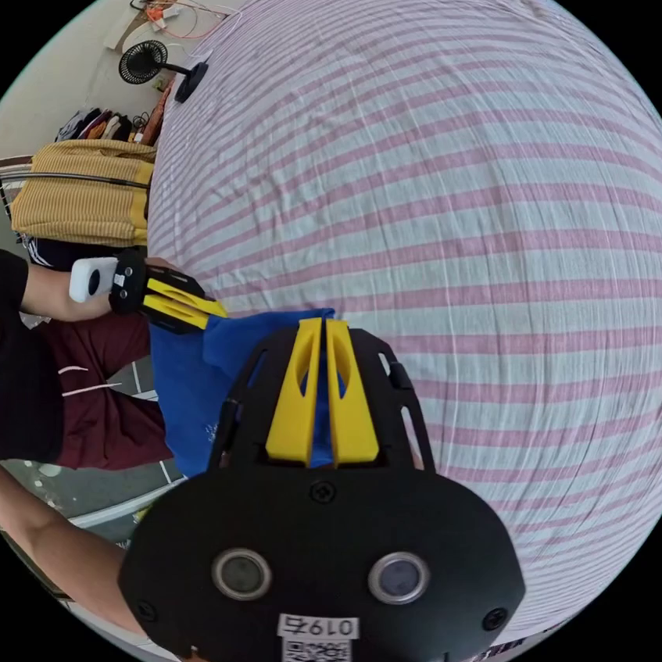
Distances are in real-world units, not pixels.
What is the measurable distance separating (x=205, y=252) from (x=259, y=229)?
15.0 cm

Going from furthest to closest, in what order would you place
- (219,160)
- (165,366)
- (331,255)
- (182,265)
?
(165,366) > (182,265) > (219,160) > (331,255)

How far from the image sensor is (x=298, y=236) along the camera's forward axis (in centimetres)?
23.7

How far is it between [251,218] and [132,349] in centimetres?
66.0

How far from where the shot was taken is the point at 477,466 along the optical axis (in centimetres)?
15.1

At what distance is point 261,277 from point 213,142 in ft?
1.147

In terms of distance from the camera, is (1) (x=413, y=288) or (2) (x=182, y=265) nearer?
(1) (x=413, y=288)

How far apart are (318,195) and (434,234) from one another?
13.3 cm

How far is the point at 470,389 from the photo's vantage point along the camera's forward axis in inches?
6.18

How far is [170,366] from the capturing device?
469 millimetres

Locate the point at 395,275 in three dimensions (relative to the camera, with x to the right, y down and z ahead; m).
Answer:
(0.058, -0.049, 0.188)

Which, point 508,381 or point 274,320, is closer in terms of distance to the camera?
point 508,381

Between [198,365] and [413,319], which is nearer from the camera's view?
[413,319]

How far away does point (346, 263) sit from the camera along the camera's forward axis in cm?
21.1

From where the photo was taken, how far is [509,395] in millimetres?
138

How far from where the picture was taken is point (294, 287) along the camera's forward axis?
247 millimetres

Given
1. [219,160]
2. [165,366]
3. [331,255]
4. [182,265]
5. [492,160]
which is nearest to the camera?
[492,160]

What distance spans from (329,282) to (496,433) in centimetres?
21.3

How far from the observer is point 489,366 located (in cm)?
14.8

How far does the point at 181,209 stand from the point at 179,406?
500 millimetres

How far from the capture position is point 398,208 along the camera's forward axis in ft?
0.572

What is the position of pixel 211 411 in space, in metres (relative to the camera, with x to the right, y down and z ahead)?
(-0.227, 0.155, 0.364)

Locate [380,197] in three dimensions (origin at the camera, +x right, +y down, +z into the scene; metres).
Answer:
(0.048, -0.126, 0.181)
